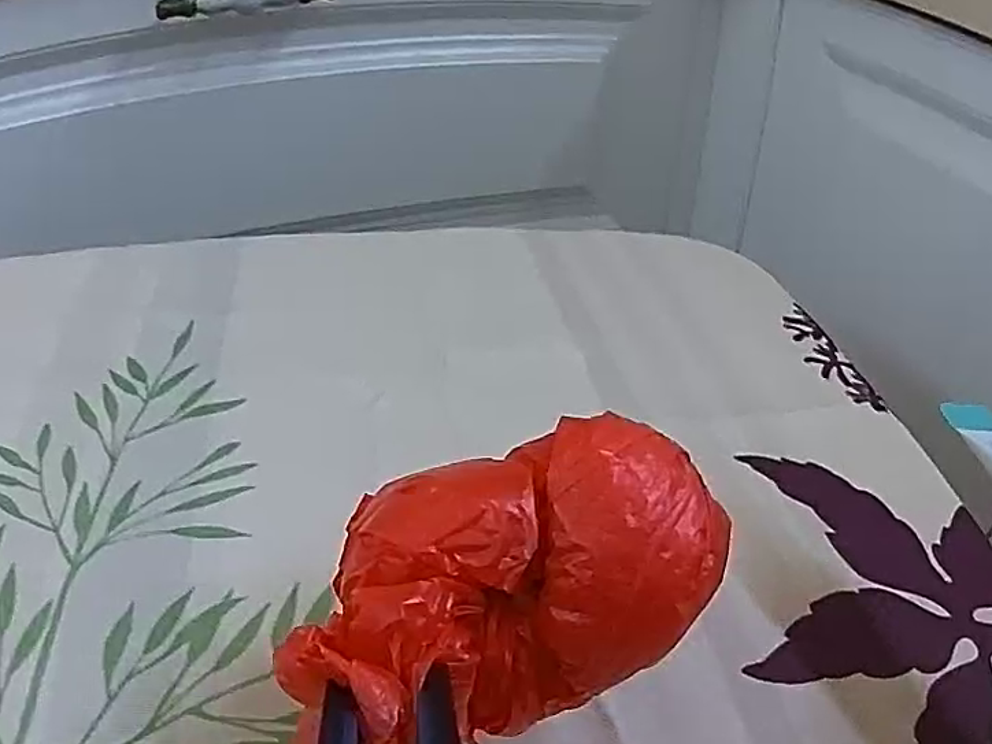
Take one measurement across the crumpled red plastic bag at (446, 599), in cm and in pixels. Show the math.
Actual size ~ 4.6 cm
Edges: (358, 505), (554, 715)
Size in the image = sqrt((554 - 358)**2 + (715 - 505)**2) = 287 px
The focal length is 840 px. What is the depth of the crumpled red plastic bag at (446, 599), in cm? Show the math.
Distance = focal length * actual size / size in the image = 840 * 4.6 / 287 = 13.5 cm
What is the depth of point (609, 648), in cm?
12.6
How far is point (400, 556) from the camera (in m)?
0.124
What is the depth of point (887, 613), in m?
0.189
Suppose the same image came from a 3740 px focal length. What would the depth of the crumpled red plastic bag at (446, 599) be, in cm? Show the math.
Distance = focal length * actual size / size in the image = 3740 * 4.6 / 287 = 59.9 cm
